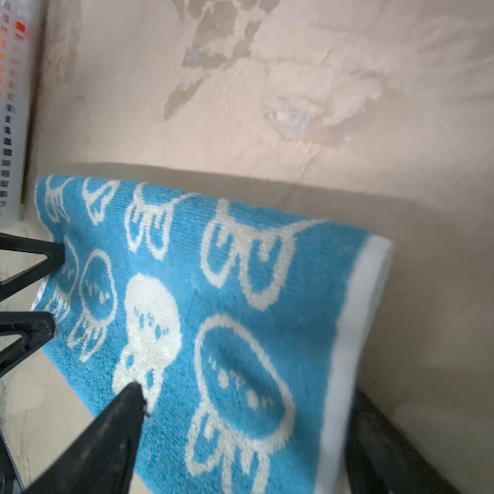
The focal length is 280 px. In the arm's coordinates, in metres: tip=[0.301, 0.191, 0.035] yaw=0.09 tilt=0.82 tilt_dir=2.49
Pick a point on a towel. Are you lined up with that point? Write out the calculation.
Towel: at (210, 299)
Spot straight below the gripper: (244, 397)
Error right in the image ≈ -0.017 m
Error up in the image ≈ 0.031 m
Image right, in the arm's axes = (cos(yaw), sin(yaw)) = (cos(0.09), sin(0.09)) = (0.996, 0.090)
Image up, in the arm's axes = (-sin(yaw), cos(yaw)) = (-0.090, 0.996)
Move = error right · image right + error up · image up = -0.017 · (0.996, 0.090) + 0.031 · (-0.090, 0.996) = (-0.020, 0.029) m
Target = tip + move = (0.301, 0.191) + (-0.020, 0.029) = (0.281, 0.220) m
Distance to move = √((-0.020)² + 0.029²) = 0.035 m
Lined up (within 0.02 m)? 0.035 ≥ 0.02, so no
